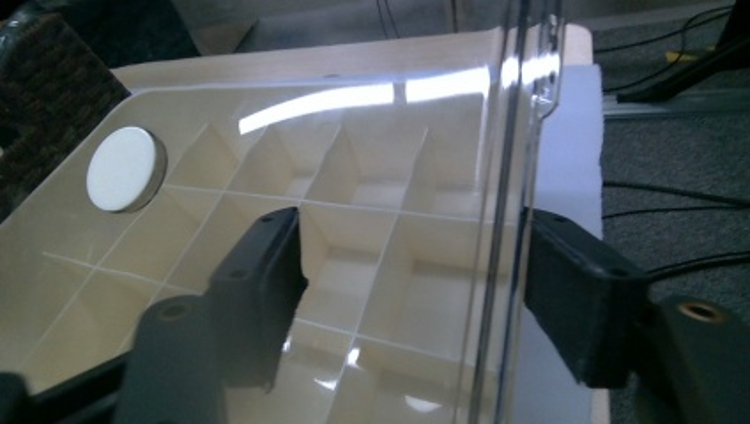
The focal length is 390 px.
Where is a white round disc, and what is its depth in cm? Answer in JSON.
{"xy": [124, 166], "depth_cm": 26.1}
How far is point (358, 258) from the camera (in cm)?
23.5
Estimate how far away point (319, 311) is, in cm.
22.1
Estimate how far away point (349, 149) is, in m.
0.25
